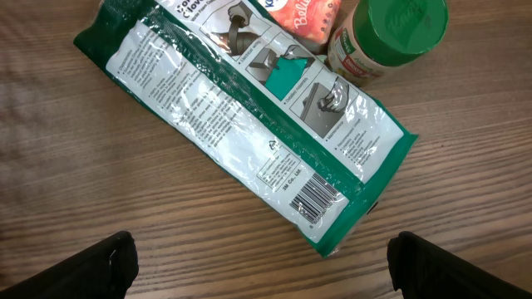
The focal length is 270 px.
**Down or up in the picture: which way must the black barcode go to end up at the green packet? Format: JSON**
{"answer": "up"}

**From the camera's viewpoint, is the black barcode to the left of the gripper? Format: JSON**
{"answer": false}

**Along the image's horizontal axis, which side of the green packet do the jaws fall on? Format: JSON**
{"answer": "left"}

